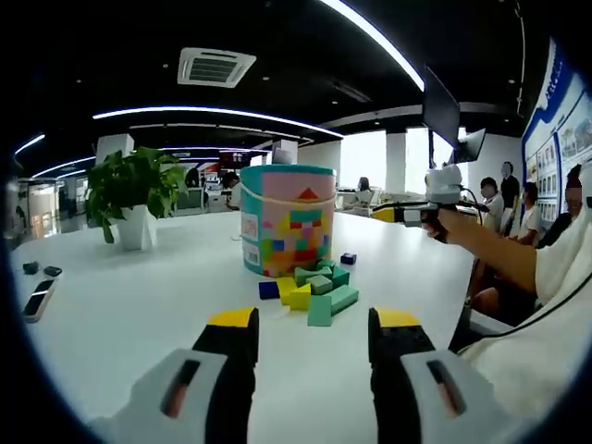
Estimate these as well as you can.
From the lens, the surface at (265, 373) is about 5.7 in away.
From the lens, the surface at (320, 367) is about 6.1 in away.
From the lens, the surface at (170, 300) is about 9.1 in away.
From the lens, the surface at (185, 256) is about 16.1 in away.
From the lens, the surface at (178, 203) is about 87.6 in away.
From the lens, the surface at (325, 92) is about 127.4 in away.
